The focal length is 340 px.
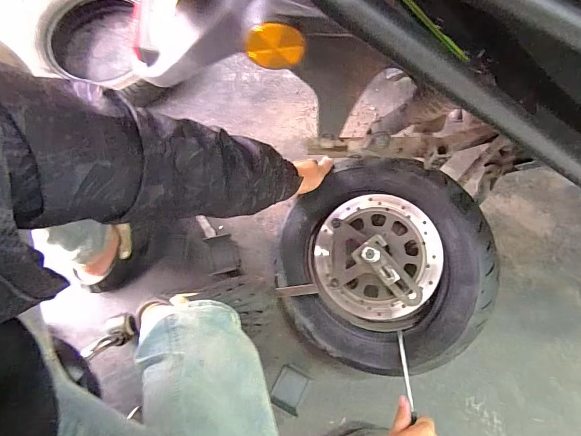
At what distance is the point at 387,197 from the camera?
60.2cm

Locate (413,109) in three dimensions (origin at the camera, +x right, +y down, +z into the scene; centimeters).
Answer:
(16.0, -14.1, 44.6)

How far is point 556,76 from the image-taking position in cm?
30.3

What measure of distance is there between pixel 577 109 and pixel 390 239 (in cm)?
31.1

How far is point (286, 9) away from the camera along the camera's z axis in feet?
0.967

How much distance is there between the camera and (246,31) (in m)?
0.308

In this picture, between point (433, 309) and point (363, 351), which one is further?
point (363, 351)

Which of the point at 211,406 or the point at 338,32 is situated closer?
the point at 338,32

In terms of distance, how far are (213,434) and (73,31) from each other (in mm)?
1011

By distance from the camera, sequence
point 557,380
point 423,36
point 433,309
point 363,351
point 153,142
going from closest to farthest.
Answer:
point 423,36, point 153,142, point 433,309, point 363,351, point 557,380

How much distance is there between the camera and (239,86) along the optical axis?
87.4 centimetres

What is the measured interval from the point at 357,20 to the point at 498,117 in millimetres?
149

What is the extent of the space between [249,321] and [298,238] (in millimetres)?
189

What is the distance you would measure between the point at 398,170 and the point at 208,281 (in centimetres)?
45.1

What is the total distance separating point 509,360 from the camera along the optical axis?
726 mm

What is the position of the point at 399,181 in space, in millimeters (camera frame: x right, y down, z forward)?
(187, -62, 589)

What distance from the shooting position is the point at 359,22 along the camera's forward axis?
0.204 meters

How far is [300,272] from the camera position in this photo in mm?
699

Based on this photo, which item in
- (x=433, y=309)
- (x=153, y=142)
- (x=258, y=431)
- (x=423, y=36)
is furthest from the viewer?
(x=433, y=309)

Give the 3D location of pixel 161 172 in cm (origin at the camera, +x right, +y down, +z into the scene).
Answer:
(-13.2, -4.7, 35.2)

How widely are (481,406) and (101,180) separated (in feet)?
2.616

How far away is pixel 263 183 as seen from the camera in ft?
1.640

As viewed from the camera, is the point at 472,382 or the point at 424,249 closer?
the point at 424,249
